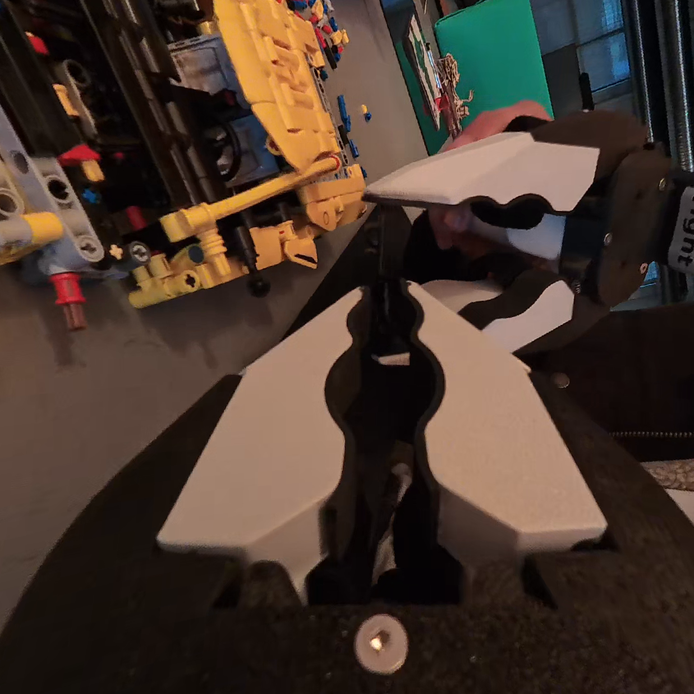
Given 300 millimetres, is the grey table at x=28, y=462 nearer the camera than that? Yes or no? Yes
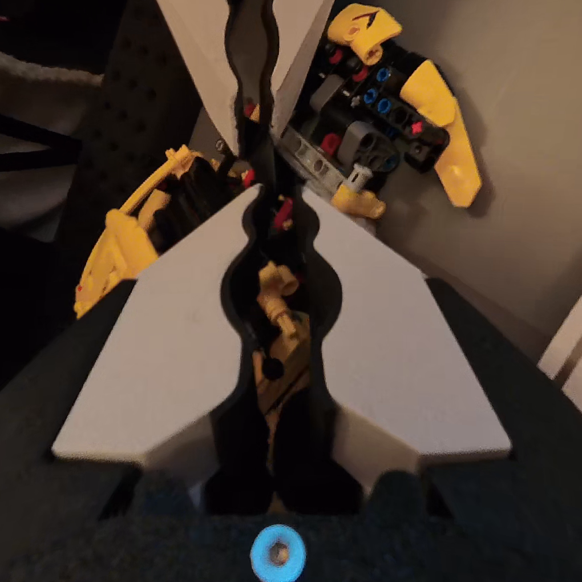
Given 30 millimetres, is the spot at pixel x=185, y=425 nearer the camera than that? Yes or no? No
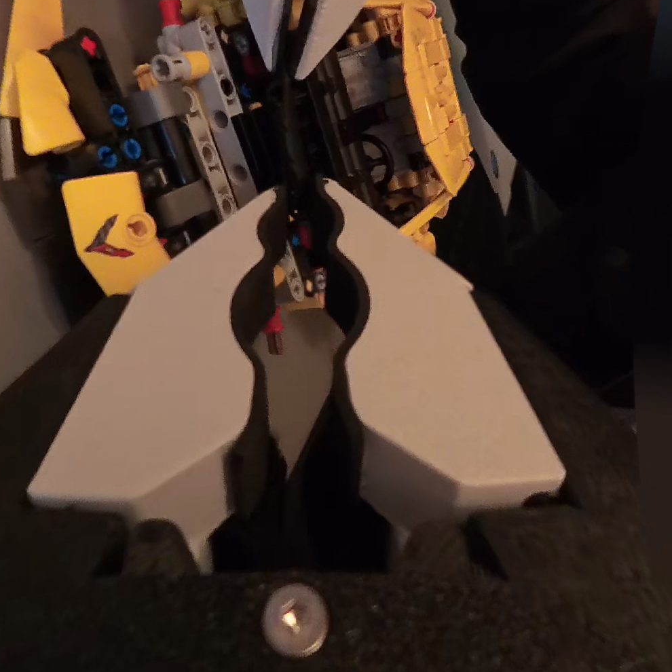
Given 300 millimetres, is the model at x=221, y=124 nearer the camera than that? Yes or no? Yes
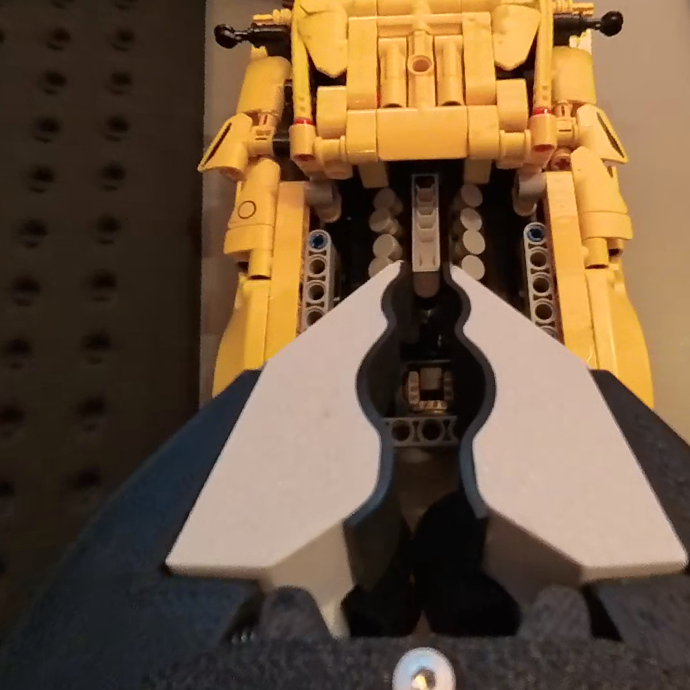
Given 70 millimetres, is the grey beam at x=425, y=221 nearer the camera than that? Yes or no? No
